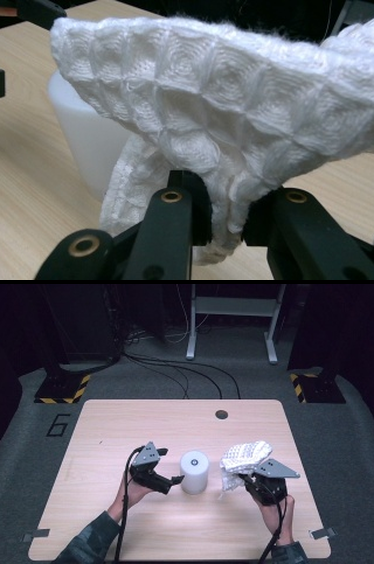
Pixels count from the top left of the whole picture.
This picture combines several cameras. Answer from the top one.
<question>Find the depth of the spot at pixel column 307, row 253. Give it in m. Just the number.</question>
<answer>0.052</answer>
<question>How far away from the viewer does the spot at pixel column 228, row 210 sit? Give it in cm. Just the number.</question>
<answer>7.7</answer>
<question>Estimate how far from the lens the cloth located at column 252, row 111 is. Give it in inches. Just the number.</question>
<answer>2.3</answer>
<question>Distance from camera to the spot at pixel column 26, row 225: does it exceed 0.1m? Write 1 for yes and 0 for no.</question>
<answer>1</answer>
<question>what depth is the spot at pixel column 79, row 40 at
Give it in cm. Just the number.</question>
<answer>6.8</answer>
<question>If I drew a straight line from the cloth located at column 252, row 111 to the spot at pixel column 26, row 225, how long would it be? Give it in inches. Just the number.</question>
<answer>9.9</answer>
